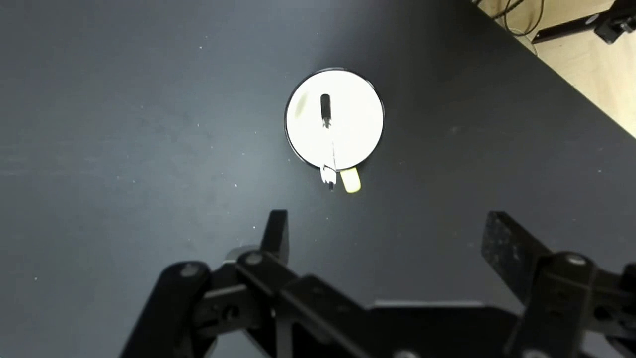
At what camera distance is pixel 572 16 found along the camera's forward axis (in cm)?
117.2

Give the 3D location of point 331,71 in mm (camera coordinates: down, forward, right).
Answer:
(-100, 333, 10)

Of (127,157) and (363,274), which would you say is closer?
(127,157)

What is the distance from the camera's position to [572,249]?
475mm

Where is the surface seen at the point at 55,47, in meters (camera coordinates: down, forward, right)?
(-0.147, 0.401, -0.290)

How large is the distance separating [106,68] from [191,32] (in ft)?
0.341

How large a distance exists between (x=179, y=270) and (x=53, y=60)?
422mm

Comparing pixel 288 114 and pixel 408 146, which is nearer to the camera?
pixel 288 114

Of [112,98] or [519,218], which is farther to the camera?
[519,218]

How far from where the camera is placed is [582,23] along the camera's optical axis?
393 mm

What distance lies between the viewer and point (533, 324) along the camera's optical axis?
7.8 centimetres

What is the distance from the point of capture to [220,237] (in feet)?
1.494

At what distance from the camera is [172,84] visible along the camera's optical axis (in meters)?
0.414

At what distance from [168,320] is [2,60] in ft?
1.552

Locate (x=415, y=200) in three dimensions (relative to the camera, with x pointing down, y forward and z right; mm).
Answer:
(25, 454, 119)

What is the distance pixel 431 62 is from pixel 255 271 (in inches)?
14.94

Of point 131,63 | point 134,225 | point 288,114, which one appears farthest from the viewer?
point 134,225

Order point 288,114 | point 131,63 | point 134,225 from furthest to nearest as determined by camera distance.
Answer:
point 134,225 → point 131,63 → point 288,114

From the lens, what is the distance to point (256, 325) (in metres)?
0.115

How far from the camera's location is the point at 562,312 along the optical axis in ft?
0.278

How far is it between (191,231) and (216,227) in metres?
0.032

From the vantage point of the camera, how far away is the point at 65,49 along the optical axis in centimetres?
40.1

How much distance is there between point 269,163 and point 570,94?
36.5cm
